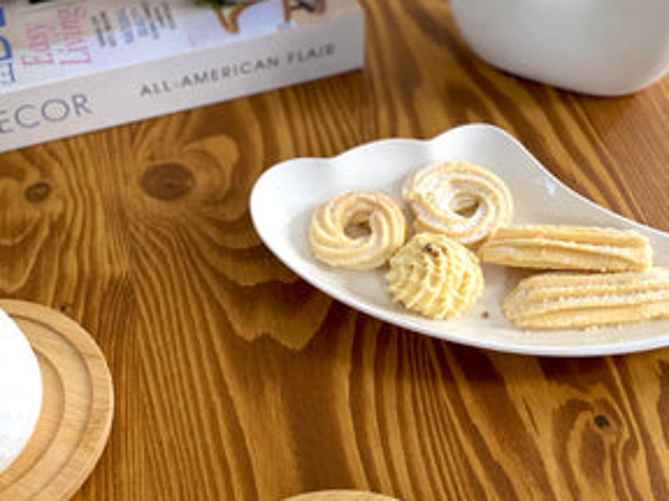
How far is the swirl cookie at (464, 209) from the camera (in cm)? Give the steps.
Edges: (402, 197), (512, 198)
Actual size ~ 7.3 cm
Apparent size = sqrt((512 - 402)**2 + (198 - 197)**2) = 110 px
Focal length ~ 1030 px
Depth = focal length * actual size / apparent size = 1030 * 7.3 / 110 = 68.4 cm
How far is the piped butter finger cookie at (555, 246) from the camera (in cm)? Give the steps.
Edges: (478, 247), (653, 253)
Actual size ~ 11.1 cm
Apparent size = sqrt((653 - 478)**2 + (253 - 247)**2) = 175 px
Depth = focal length * actual size / apparent size = 1030 * 11.1 / 175 = 65.3 cm
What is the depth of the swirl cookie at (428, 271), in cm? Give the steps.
Edges: (384, 277), (483, 277)
Actual size ~ 6.2 cm
Apparent size = 483 - 384 = 99 px
Depth = focal length * actual size / apparent size = 1030 * 6.2 / 99 = 64.5 cm
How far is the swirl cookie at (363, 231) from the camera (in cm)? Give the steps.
Edges: (307, 231), (407, 231)
Actual size ~ 6.6 cm
Apparent size = 407 - 307 = 100 px
Depth = focal length * actual size / apparent size = 1030 * 6.6 / 100 = 68.0 cm
